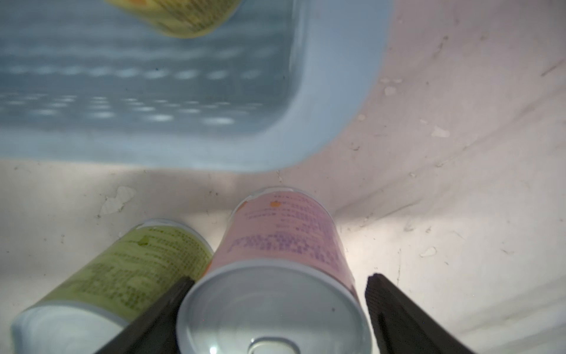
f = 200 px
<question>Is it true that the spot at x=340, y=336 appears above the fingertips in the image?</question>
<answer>no</answer>
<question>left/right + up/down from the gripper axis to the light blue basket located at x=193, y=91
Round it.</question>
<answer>left: 2 in, up: 3 in</answer>
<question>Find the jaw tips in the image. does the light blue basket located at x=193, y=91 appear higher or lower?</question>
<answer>higher</answer>
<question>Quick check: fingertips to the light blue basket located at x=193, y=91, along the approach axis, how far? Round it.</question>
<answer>2 in</answer>
